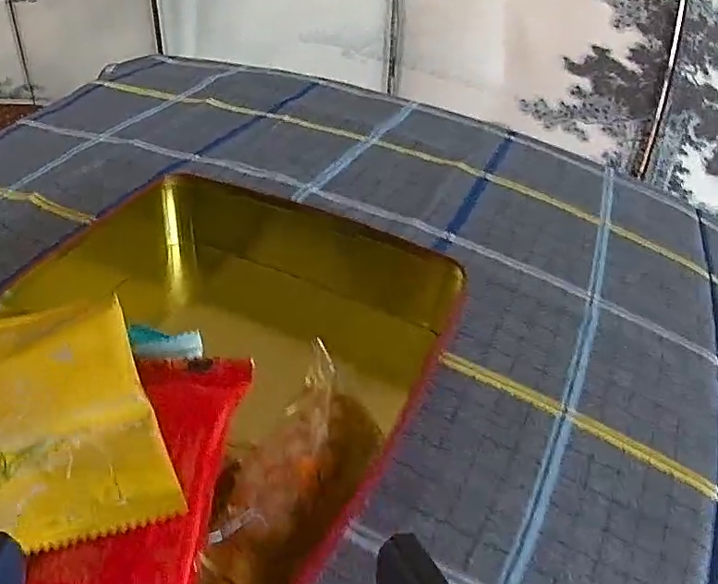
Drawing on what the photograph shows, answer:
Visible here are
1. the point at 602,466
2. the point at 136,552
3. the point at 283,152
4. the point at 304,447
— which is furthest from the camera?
the point at 283,152

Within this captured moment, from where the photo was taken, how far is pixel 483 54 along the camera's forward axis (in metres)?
0.945

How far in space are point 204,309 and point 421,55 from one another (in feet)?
2.832

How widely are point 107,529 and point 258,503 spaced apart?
1.86 inches

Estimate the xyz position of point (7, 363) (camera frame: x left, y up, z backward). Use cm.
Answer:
(11.2, -2.1, -15.6)

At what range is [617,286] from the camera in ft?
1.197

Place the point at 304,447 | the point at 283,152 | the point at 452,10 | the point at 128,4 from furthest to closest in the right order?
the point at 128,4, the point at 452,10, the point at 283,152, the point at 304,447

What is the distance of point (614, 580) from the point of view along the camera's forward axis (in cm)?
20.3

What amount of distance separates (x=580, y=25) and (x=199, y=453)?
0.942m

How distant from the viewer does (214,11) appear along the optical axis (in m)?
1.041

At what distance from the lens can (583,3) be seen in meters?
0.804

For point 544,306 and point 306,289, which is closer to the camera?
point 306,289

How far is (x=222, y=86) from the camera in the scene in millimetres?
563

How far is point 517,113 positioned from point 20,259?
2.927 feet

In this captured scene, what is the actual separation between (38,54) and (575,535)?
154.7 centimetres

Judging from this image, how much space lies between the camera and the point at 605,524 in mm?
223

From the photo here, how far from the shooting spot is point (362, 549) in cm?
20.2

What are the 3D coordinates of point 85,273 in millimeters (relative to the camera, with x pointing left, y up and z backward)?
(137, 12, -264)

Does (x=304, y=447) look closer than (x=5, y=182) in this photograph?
Yes

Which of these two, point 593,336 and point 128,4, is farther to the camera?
point 128,4

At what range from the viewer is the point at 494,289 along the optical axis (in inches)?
13.35

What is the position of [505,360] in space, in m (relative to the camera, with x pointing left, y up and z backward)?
(-0.078, -0.033, -0.293)

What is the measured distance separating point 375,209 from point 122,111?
0.289 metres
